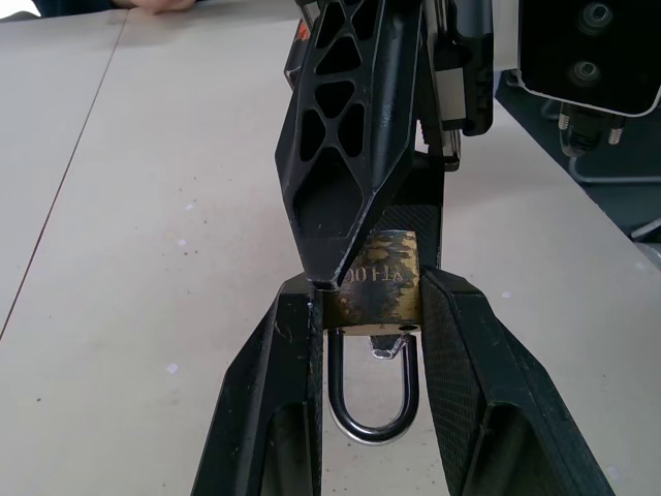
[request] What is the distance between the camera and the spot at pixel x=3, y=336? Answer in a sentence.
[reply] It's roughly 23.0 cm from the lens.
[request] Between the spot at pixel x=192, y=184 and the spot at pixel x=484, y=300, which is at greater depth? Answer in a sentence.
[reply] I'd go with the spot at pixel x=192, y=184.
[request] How do the spot at pixel x=84, y=248 and the brass padlock @ x=381, y=290 compare, which is closer to the camera? Tell me briefly.
[reply] Going with the brass padlock @ x=381, y=290.
[request] how far the spot at pixel x=192, y=184 from the brass padlock @ x=381, y=290
Tell me briefly.
[reply] Roughly 26.1 cm.
[request] Note to self: check how much farther the spot at pixel x=180, y=324 is from the camera than the spot at pixel x=455, y=461. Tell me briefly.
[reply] 16.0 cm.
[request] Find the depth of the spot at pixel x=222, y=295. Answer in a sentence.
[reply] The camera is 24.2 cm from the spot at pixel x=222, y=295.
[request] How far is the spot at pixel x=180, y=324 from the spot at pixel x=3, y=336? Tell me briefly.
[reply] Estimated: 10.2 cm.
